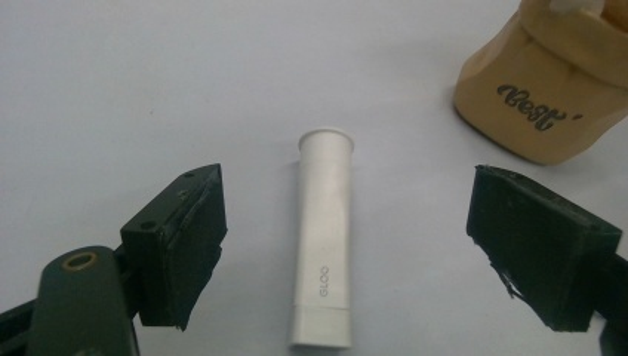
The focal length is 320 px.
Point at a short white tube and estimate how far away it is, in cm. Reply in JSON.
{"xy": [323, 245], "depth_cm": 12.1}
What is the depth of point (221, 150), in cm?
16.3
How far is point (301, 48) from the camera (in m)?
0.221
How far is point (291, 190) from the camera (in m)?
0.156
